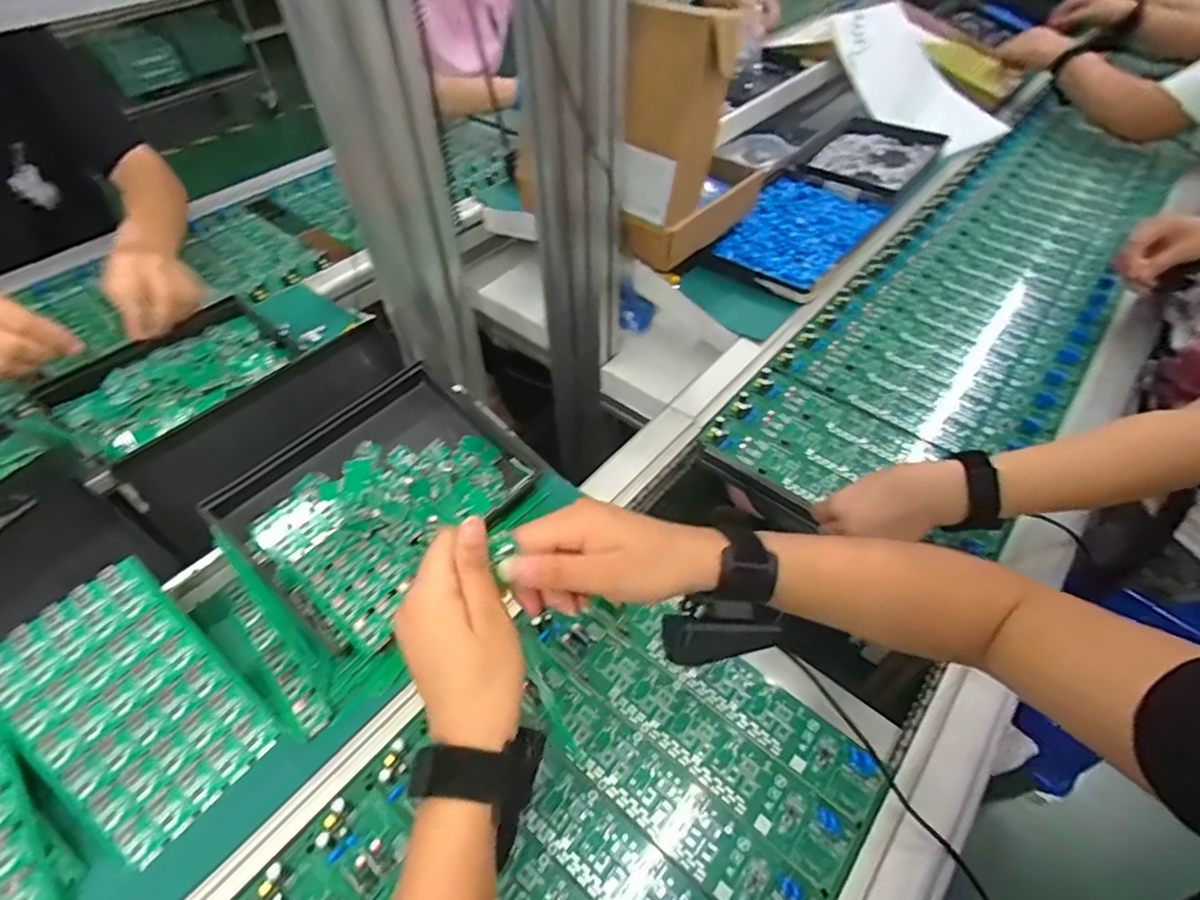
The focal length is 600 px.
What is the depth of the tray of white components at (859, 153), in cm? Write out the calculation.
Edge pixels: (790, 169), (947, 138)
True span ≈ 26.3 cm
Span in the image = √((947 − 790)² + (169 − 138)²) = 160 px
Distance = focal length × true span ÷ span in the image = 600 × 26.3 ÷ 160 = 98.6 cm
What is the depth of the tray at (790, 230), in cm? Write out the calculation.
Edge pixels: (711, 255), (889, 208)
True span ≈ 26.4 cm
Span in the image = √((889 − 711)² + (255 − 208)²) = 184 px
Distance = focal length × true span ÷ span in the image = 600 × 26.4 ÷ 184 = 86.1 cm
